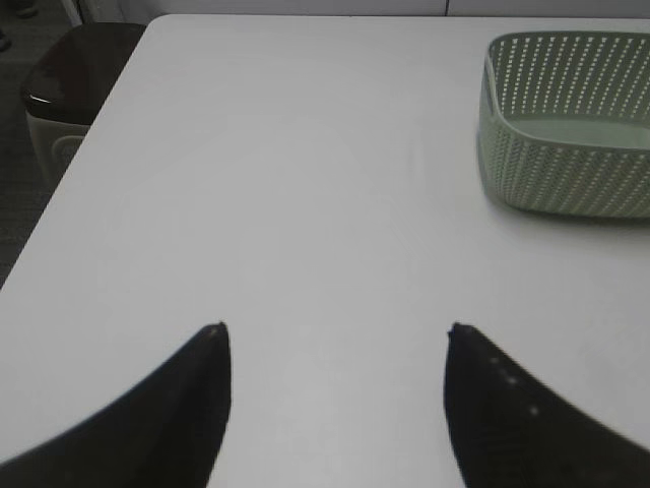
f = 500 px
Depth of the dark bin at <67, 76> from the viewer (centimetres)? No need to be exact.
About 86 centimeters
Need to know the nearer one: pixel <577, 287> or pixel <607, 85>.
Pixel <577, 287>
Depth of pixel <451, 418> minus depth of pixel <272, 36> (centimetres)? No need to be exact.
About -52 centimeters
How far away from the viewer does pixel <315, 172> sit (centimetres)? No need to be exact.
About 48 centimeters
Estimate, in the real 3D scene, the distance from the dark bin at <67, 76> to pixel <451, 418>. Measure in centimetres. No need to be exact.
About 94 centimeters
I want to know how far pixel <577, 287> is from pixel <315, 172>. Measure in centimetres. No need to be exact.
About 25 centimeters
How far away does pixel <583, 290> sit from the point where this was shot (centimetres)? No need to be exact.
About 39 centimeters
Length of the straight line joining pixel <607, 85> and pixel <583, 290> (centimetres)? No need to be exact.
About 22 centimeters
